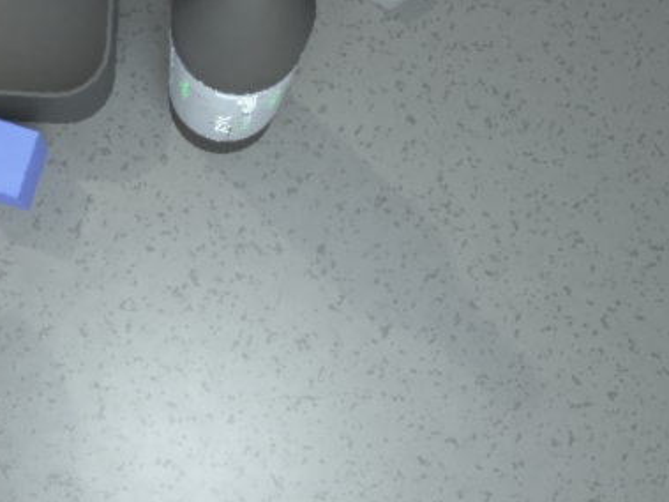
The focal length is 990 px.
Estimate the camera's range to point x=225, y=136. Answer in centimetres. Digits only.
64.9

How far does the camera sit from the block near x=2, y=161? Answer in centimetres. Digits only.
61.7

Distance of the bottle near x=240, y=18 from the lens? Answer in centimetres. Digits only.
48.1

